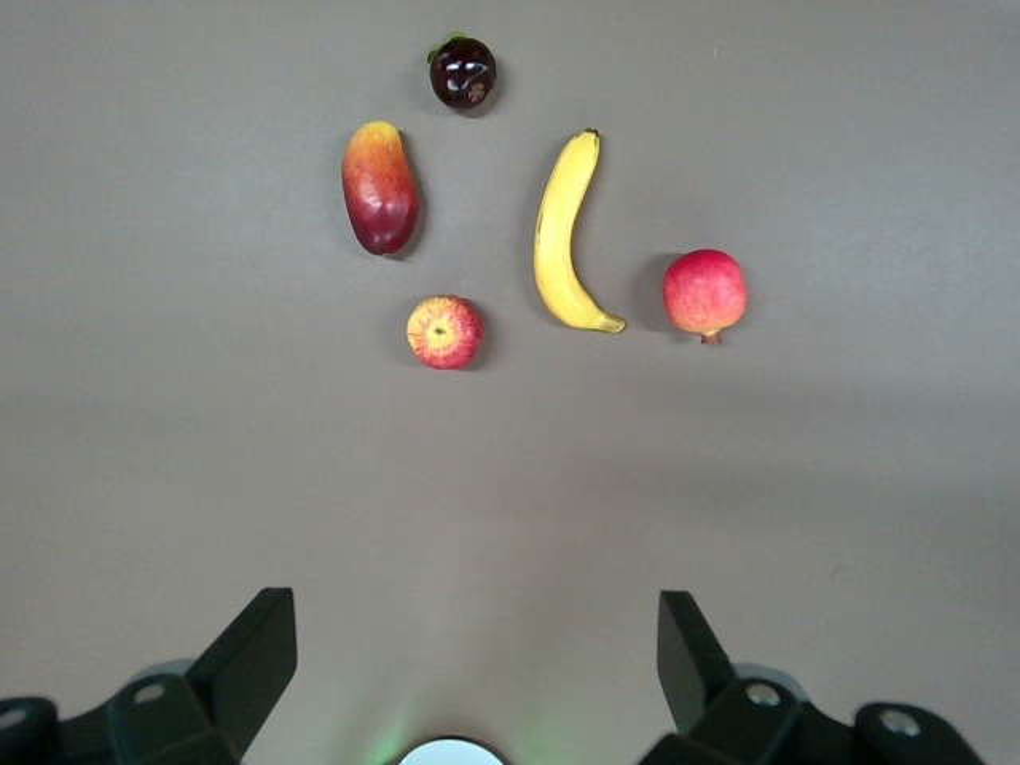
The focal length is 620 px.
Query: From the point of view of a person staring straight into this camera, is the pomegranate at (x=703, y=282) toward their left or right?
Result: left
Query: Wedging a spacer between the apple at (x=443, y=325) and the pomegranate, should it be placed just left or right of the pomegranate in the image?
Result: left
